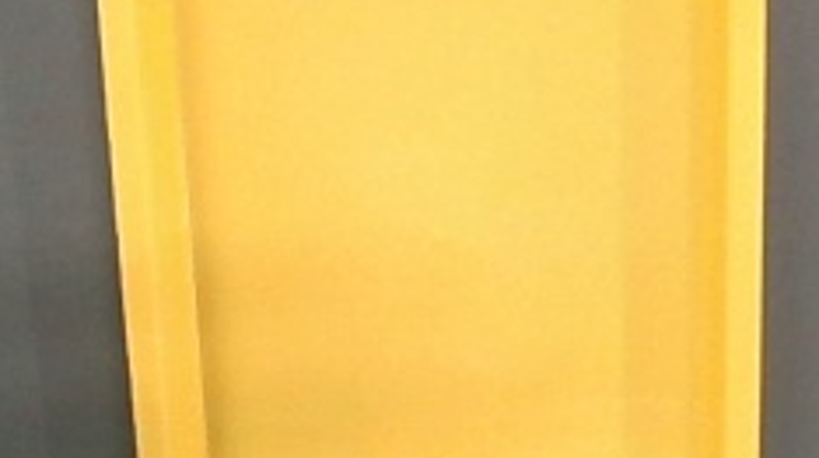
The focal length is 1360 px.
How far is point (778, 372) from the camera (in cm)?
59.2
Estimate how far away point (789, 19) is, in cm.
56.1
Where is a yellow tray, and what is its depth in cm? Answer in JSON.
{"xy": [435, 120], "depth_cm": 57.3}
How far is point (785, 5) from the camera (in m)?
0.560
